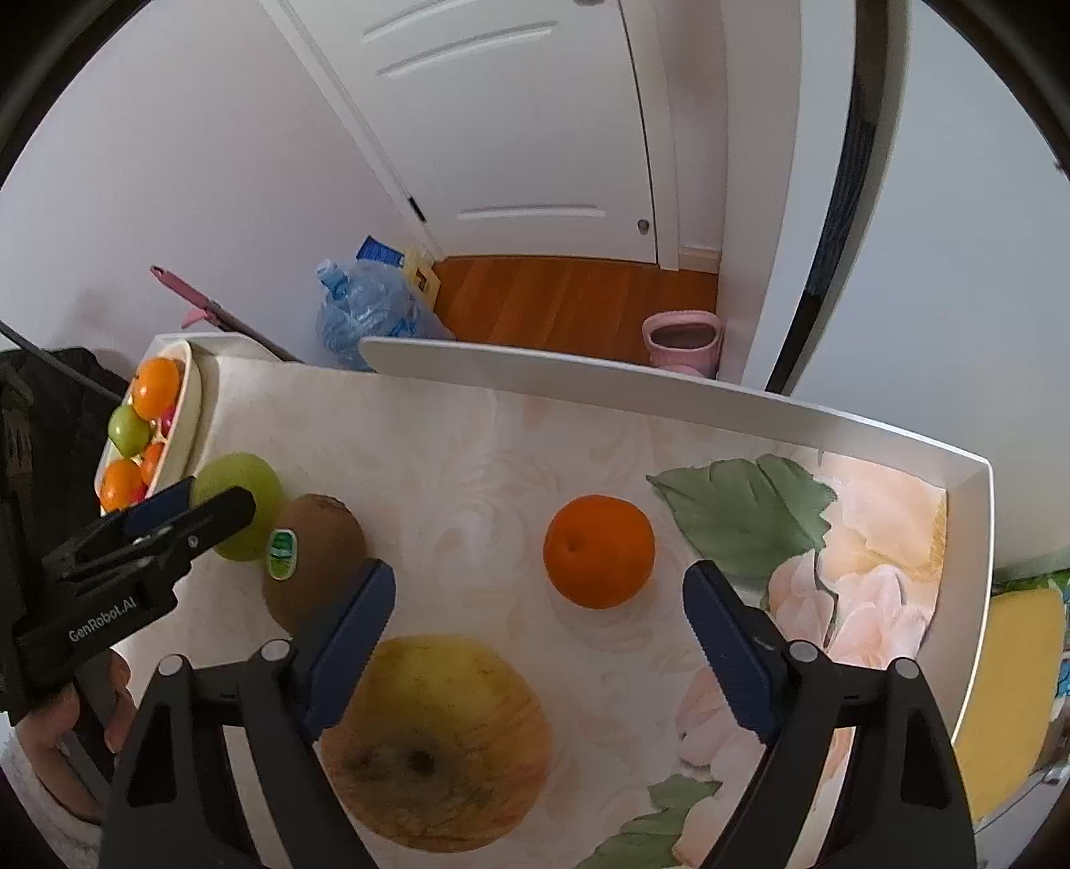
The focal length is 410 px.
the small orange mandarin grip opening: 1.4 inches
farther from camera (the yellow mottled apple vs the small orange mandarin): The small orange mandarin
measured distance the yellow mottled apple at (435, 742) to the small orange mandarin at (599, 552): 2.8 inches
